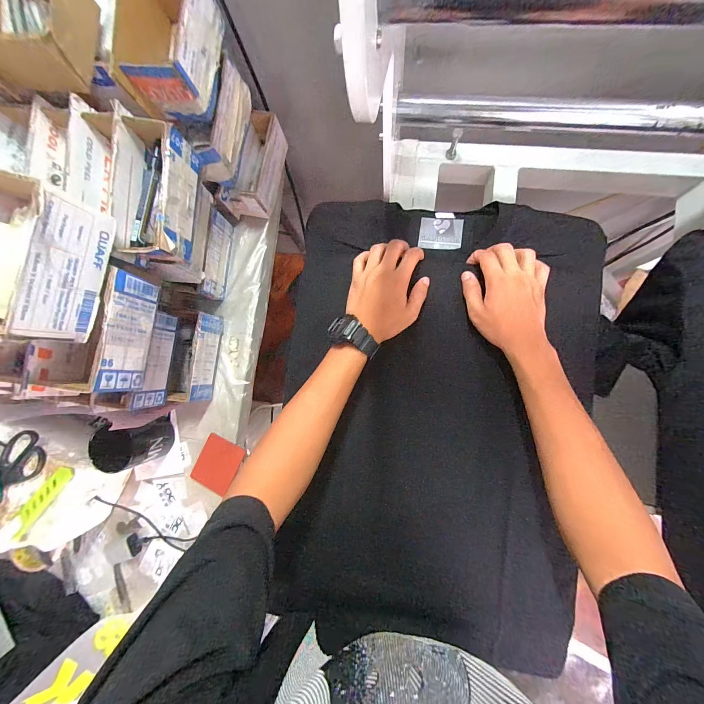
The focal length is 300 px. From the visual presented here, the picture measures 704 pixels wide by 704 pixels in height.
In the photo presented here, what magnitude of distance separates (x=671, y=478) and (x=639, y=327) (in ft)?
0.73

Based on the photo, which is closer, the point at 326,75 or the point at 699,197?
the point at 699,197

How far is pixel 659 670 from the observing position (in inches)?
8.09

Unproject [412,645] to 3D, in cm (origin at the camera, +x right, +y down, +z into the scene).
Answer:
(5.6, 27.3, 27.6)

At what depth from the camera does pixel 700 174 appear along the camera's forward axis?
49.4cm

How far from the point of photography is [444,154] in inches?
21.52

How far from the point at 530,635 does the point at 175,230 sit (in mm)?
675

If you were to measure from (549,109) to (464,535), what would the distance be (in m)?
0.61

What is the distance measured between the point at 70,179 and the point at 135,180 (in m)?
0.07

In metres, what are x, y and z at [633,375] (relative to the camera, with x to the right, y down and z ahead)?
(0.441, 0.037, 0.465)

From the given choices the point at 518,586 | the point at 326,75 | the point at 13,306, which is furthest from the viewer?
the point at 326,75

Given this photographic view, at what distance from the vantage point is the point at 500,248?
37.8cm

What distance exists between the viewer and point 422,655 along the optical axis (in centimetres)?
26.5

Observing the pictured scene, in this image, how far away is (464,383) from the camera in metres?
0.42

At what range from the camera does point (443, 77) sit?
19.20 inches

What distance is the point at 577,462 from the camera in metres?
0.30

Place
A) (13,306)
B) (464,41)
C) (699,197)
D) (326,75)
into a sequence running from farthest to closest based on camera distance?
1. (326,75)
2. (699,197)
3. (464,41)
4. (13,306)

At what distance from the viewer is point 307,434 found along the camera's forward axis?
0.33m

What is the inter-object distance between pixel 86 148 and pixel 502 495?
697 millimetres

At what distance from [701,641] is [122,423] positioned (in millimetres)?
688

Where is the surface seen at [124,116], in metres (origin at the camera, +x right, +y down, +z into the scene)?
(-0.281, -0.291, 0.367)

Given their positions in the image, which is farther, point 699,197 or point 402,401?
point 699,197

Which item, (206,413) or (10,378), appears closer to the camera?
(10,378)
